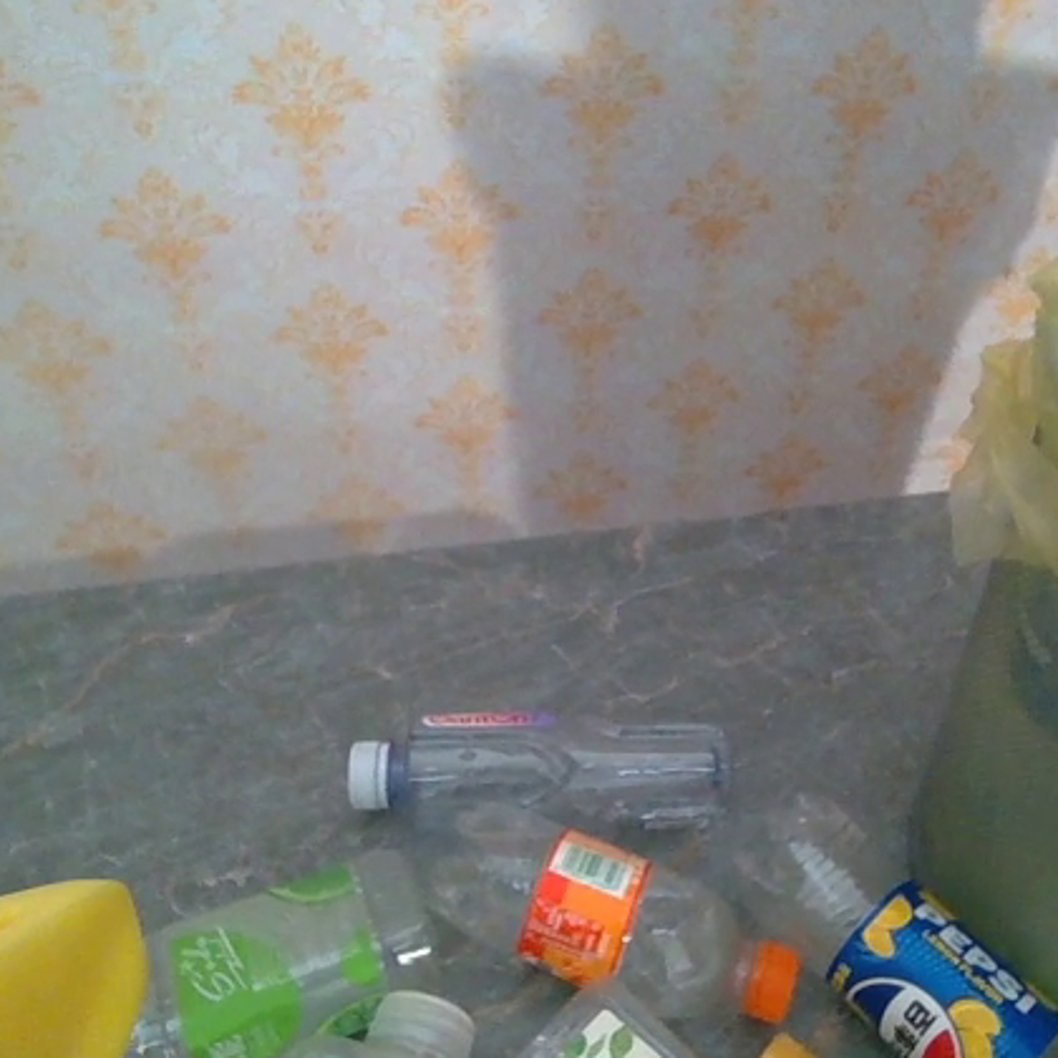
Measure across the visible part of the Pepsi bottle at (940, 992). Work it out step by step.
Physical size ≈ 5.4 cm
Endpoints: (889, 1046), (983, 948)
Size in pixels = √((983 - 889)² + (1046 - 948)²) = 136 px
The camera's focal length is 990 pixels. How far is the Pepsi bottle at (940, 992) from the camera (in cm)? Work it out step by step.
Depth = focal length · physical size / size in pixels = 990 · 5.4 / 136 = 39.3 cm
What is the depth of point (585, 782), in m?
0.462
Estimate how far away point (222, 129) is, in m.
0.458
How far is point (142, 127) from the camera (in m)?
0.449
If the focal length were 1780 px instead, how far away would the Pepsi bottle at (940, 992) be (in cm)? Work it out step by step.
Depth = focal length · physical size / size in pixels = 1780 · 5.4 / 136 = 70.7 cm
